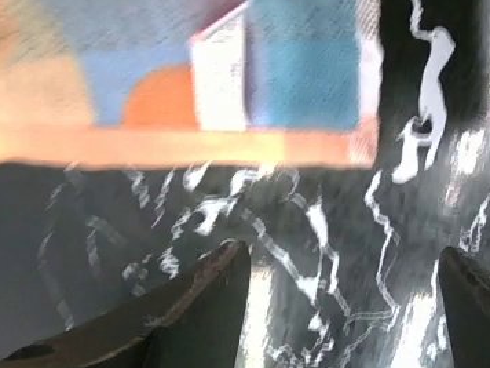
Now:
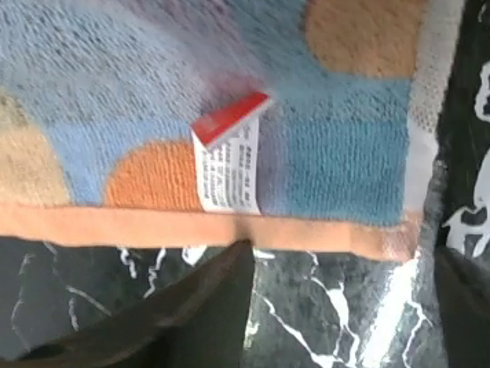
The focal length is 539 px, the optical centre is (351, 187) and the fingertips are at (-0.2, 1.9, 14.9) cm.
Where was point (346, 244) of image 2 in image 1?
[317, 154]
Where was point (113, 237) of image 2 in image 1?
[130, 158]
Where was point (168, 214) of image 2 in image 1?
[175, 132]
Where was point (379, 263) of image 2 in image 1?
[346, 172]
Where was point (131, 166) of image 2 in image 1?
[145, 86]
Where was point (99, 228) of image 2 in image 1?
[119, 149]
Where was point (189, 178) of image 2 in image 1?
[191, 96]
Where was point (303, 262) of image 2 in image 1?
[286, 175]
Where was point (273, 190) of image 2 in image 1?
[257, 104]
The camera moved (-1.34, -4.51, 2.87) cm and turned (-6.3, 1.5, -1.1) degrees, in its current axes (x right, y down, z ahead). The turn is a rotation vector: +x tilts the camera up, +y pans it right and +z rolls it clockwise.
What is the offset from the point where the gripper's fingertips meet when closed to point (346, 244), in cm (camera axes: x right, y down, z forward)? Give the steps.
In image 1: (317, 154)
Lens distortion: small
With the camera's turn undone = (317, 154) rotated by (6.3, -1.5, 1.1) degrees = (303, 93)
Shift in y = 93 − 244 = -151 px
Pixels from centre = 93 − 187 = -94 px
Depth = (focal length × move down − pixels from centre × move ahead) ÷ shift = (539 × (-4.51) − (-94) × 2.87) ÷ (-151) = (-2430.89 − (-269.78)) ÷ (-151) = -2161.11 ÷ (-151) = 14.3 cm
Right of the camera = (x − centre x) × depth ÷ focal length = (346 − 351) × 14.3 ÷ 539 = -0.1 cm
Down from the camera = (y − centre y) × depth ÷ focal length = (244 − 187) × 14.3 ÷ 539 = 1.5 cm
From the fingertips = (right, down, depth) − fingertips = (-0.1, 1.5, 14.3) − (-0.2, 1.9, 14.9) = (0.1, -0.4, -0.6) cm
Would closing now pinch that exact spot? yes
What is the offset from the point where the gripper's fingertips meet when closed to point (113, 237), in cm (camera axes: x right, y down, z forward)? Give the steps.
In image 1: (130, 158)
Lens distortion: small
With the camera's turn undone = (130, 158) rotated by (6.3, -1.5, 1.1) degrees = (112, 93)
Shift in y = 93 − 237 = -144 px
Pixels from centre = 93 − 187 = -94 px
Depth = (focal length × move down − pixels from centre × move ahead) ÷ shift = (539 × (-4.51) − (-94) × 2.87) ÷ (-144) = (-2430.89 − (-269.78)) ÷ (-144) = -2161.11 ÷ (-144) = 15.0 cm
Right of the camera = (x − centre x) × depth ÷ focal length = (113 − 351) × 15.0 ÷ 539 = -6.6 cm
Down from the camera = (y − centre y) × depth ÷ focal length = (237 − 187) × 15.0 ÷ 539 = 1.4 cm
From the fingertips = (right, down, depth) − fingertips = (-6.6, 1.4, 15.0) − (-0.2, 1.9, 14.9) = (-6.4, -0.5, 0.1) cm
Would closing now pinch that exact spot? no
